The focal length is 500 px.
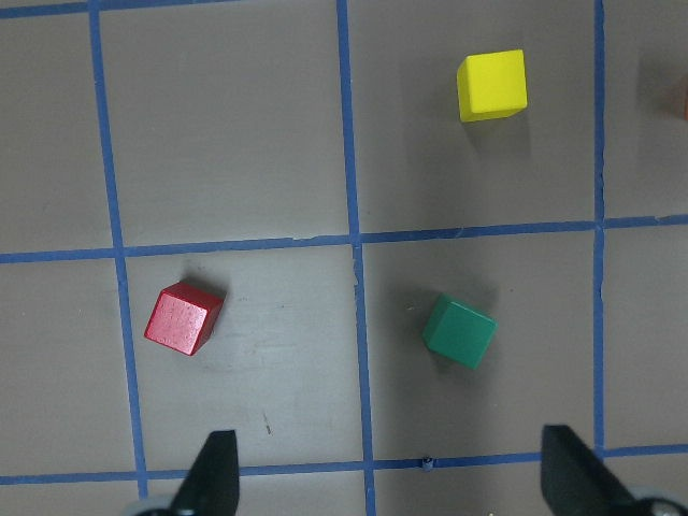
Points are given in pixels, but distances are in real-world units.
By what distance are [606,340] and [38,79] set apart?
0.625 meters

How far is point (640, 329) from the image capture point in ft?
1.661

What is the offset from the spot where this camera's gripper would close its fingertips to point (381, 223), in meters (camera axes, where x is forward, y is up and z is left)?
(0.338, 0.094, -0.022)

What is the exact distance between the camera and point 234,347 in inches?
20.30

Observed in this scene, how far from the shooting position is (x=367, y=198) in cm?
49.6

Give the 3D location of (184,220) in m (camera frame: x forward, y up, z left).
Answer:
(0.502, 0.039, 0.164)

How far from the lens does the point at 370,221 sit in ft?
1.636

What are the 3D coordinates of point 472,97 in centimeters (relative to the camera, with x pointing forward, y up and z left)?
(43.6, 14.2, -11.0)

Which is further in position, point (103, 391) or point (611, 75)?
point (103, 391)

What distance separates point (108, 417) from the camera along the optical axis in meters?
0.525

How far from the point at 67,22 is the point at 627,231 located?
58.7cm

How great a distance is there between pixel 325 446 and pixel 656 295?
37.2 cm

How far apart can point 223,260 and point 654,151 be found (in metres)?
0.440

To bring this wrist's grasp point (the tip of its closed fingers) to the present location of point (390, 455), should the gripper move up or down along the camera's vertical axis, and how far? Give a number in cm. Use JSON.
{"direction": "down", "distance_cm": 14.8}

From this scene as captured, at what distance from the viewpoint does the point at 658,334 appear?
19.94 inches

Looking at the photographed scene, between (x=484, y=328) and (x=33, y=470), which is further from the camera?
(x=33, y=470)

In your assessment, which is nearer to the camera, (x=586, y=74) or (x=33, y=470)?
(x=586, y=74)

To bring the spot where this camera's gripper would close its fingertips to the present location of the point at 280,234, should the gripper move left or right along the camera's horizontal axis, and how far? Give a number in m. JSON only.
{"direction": "left", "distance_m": 0.080}

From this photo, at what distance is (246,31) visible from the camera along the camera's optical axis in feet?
1.576

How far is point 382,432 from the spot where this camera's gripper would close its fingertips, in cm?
38.3

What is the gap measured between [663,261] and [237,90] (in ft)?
1.498

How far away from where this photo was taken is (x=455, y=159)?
1.610 feet

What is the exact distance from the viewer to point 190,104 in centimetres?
48.9

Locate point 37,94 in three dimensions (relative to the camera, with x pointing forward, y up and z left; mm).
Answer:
(490, 164, 306)

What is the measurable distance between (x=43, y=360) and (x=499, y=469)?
0.491 metres
